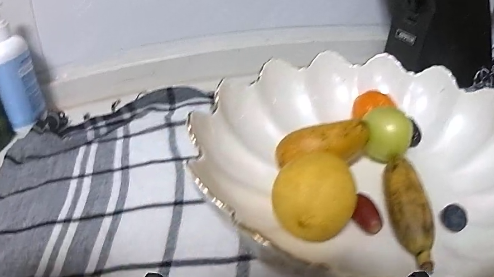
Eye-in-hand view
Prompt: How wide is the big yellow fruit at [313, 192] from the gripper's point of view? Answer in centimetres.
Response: Just about 5.3 cm.

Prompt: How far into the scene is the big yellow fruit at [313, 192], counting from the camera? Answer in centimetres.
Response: About 20.3 cm from the camera.

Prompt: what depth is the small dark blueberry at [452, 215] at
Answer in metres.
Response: The small dark blueberry at [452, 215] sits about 0.232 m away.

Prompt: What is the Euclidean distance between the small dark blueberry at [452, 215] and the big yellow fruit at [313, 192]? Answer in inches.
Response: It's about 4.4 in.

